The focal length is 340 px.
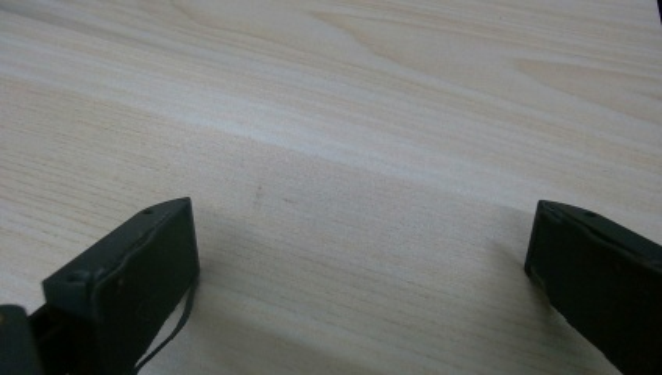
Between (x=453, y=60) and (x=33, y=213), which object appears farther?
(x=453, y=60)

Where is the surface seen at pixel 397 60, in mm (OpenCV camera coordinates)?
(26, -50, 133)

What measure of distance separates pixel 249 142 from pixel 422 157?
0.192ft

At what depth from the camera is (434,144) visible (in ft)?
0.38

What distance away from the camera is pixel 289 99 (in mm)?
124

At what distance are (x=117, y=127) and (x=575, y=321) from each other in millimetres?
144

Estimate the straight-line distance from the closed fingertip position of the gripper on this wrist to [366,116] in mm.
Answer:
33

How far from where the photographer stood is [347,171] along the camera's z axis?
11.0cm

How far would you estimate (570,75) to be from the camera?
0.424 ft

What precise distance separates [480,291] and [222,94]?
108 mm

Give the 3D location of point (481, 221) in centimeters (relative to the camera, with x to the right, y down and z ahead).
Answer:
(4.6, 1.0, 10.2)

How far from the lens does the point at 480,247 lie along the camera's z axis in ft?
0.32

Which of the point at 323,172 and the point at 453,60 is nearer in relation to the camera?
the point at 323,172

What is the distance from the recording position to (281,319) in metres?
0.09

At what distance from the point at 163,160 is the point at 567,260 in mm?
116

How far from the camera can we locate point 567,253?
0.07m

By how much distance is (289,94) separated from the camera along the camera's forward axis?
125mm

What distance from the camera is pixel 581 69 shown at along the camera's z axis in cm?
13.1

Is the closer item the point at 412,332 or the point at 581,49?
the point at 412,332

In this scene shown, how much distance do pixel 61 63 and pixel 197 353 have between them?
12.6 cm

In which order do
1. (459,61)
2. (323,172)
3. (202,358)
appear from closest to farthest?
(202,358)
(323,172)
(459,61)

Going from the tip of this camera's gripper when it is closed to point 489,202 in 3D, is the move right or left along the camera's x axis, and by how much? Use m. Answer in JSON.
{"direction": "right", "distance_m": 0.041}

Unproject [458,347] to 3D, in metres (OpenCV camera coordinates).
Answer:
(0.033, 0.041, 0.087)

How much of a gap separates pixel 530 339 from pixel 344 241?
0.06 metres

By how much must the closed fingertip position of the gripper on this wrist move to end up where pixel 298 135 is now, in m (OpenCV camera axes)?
(-0.020, -0.024, 0.005)

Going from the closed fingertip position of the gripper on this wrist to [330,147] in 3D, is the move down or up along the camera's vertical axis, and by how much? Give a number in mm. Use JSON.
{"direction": "up", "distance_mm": 20}

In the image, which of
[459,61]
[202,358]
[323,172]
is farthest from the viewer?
[459,61]
